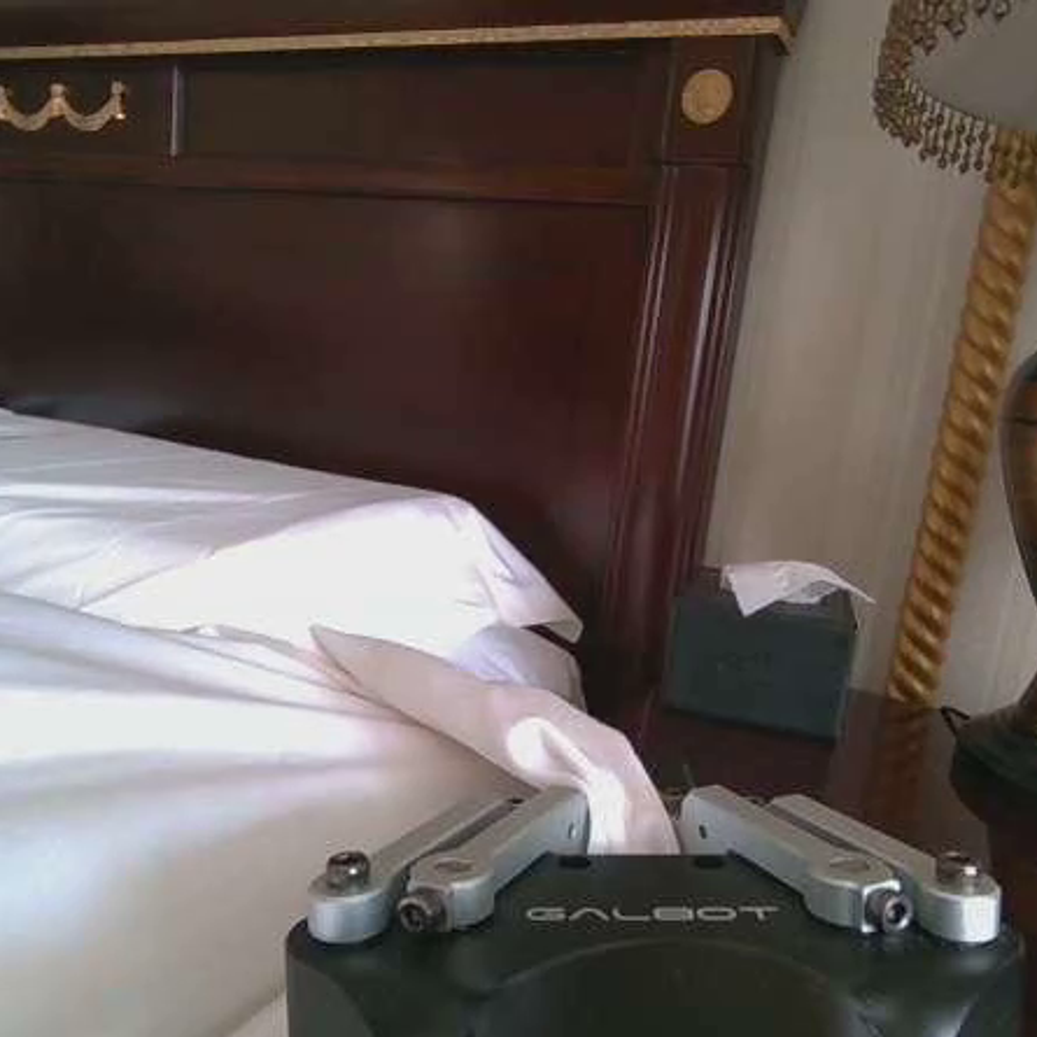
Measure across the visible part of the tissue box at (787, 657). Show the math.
Physical size ~ 11.3 cm
Edge pixels: (673, 639), (850, 668)
Size in pixels = sqrt((850 - 673)**2 + (668 - 639)**2) = 179 px
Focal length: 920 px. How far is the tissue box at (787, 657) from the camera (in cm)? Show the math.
Distance = focal length * physical size / size in pixels = 920 * 11.3 / 179 = 58.1 cm
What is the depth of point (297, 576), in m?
0.62
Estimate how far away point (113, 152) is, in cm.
106.6
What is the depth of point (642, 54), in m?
0.78
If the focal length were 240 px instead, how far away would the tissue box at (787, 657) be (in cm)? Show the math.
Distance = focal length * physical size / size in pixels = 240 * 11.3 / 179 = 15.2 cm
